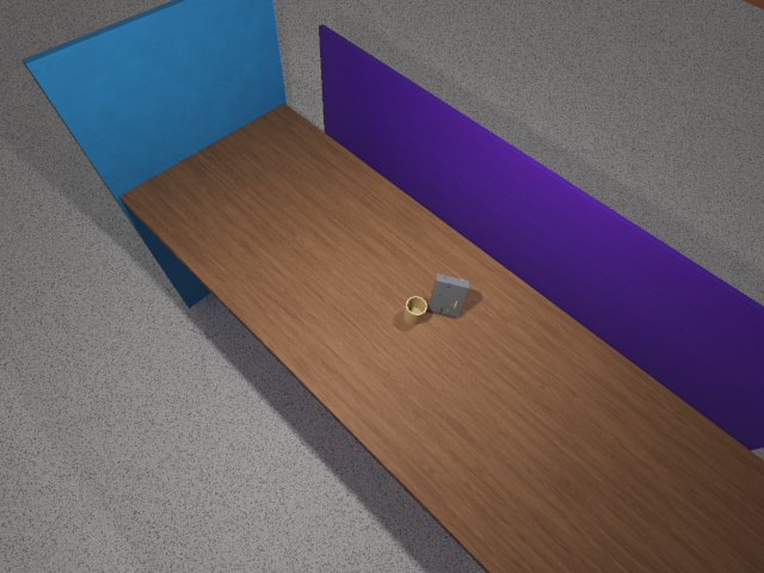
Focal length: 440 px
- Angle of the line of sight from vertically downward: 30 deg
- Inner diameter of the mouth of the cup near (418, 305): 4.9 centimeters
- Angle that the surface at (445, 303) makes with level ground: 71 deg
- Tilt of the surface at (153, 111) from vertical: 0 deg
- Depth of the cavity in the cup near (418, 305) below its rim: 5.6 centimeters
